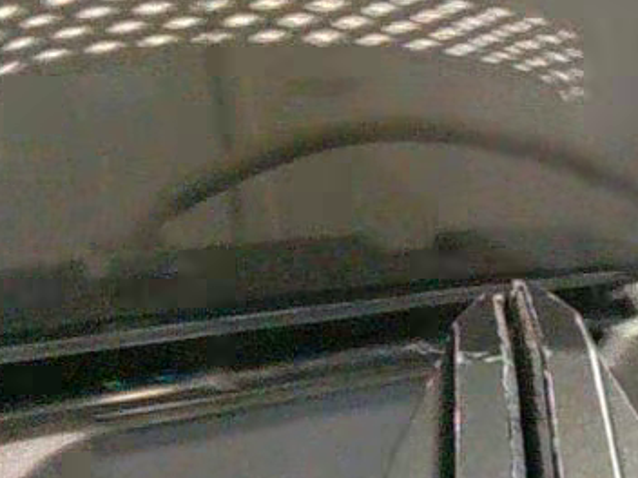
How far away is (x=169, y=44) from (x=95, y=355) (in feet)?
0.42

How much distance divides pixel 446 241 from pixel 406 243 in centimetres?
2.0

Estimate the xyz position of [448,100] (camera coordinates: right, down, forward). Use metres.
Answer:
(0.058, -0.063, 0.327)

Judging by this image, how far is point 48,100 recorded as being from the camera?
0.928 feet

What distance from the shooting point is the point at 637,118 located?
1.151 feet

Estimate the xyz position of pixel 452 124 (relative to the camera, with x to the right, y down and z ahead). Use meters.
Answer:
(0.061, -0.053, 0.331)

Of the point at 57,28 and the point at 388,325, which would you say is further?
the point at 388,325

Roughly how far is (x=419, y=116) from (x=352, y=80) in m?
0.04

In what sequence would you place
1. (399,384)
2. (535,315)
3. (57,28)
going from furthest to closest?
(399,384) → (57,28) → (535,315)

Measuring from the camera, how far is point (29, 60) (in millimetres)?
276

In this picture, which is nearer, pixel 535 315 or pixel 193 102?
pixel 535 315

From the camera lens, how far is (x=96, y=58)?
283 mm

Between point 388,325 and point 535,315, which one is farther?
point 388,325

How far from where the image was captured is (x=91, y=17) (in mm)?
277

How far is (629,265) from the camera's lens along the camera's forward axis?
0.37m

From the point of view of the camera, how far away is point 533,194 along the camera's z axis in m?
0.35

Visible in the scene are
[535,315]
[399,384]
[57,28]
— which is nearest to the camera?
[535,315]

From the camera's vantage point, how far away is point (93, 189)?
11.73 inches

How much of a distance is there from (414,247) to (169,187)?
114 mm

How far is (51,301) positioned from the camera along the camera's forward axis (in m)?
0.31

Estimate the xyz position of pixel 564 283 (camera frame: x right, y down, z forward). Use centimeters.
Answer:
(12.2, 2.2, 35.5)

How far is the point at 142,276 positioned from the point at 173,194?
3.7cm

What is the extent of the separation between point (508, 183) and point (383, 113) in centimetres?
7.4
